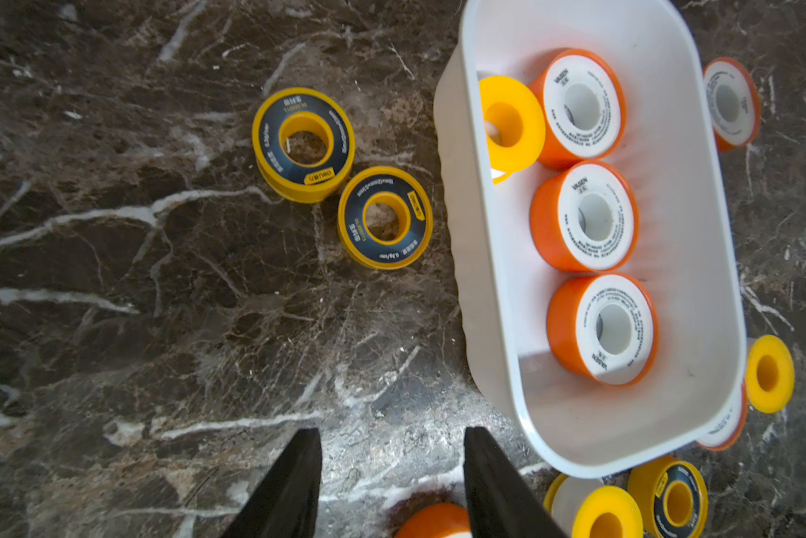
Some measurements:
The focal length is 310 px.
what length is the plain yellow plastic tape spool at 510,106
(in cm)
5.5 cm
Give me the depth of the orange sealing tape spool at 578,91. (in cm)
21.8 cm
